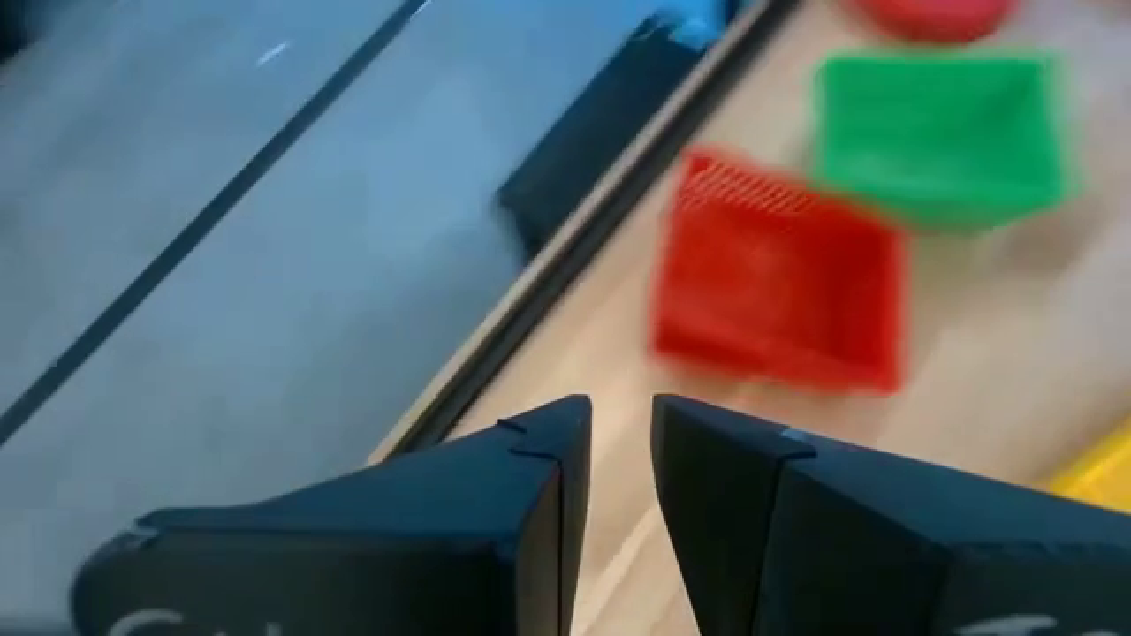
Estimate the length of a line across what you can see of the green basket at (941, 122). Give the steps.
Actual size ≈ 12.3 cm
Edge pixels: (939, 226), (942, 55)
Size in the image = √((942 - 939)² + (226 - 55)²) = 171 px
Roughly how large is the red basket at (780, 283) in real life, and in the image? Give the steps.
Actual size ≈ 15.9 cm
Edge pixels: (664, 250), (902, 296)
Size in the image = √((902 - 664)² + (296 - 250)²) = 242 px
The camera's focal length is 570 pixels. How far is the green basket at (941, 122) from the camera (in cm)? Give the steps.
Depth = focal length × actual size / size in the image = 570 × 12.3 / 171 = 41.0 cm
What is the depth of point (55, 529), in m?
1.329
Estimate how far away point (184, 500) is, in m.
1.319
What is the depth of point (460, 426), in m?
0.431
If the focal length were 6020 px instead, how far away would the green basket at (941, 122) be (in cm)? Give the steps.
Depth = focal length × actual size / size in the image = 6020 × 12.3 / 171 = 433.0 cm
